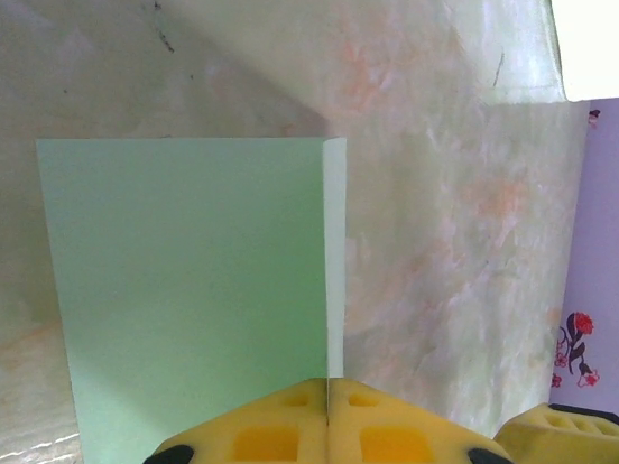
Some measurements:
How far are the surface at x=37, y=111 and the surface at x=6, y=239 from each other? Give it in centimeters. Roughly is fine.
3 cm
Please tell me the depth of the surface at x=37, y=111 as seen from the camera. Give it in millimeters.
92 mm
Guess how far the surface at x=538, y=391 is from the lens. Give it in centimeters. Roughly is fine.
53 cm
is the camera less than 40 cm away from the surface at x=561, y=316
No
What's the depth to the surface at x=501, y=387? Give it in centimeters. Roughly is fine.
39 cm
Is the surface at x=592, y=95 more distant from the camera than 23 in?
No
